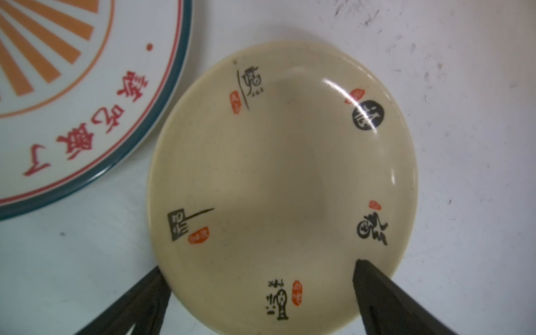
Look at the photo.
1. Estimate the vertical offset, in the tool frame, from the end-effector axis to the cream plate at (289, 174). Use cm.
The up/down move of the end effector in its own frame that lines it up with the cream plate at (289, 174) is 3.3 centimetres up.
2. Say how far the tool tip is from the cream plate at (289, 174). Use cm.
That's about 5.2 centimetres.
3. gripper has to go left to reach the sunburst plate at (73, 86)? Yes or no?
Yes.
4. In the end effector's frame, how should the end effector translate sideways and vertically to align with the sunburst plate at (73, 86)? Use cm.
It's 8.3 centimetres left and 7.9 centimetres up in the gripper's frame.
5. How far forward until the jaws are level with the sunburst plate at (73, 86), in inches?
1.1 inches along the approach axis.
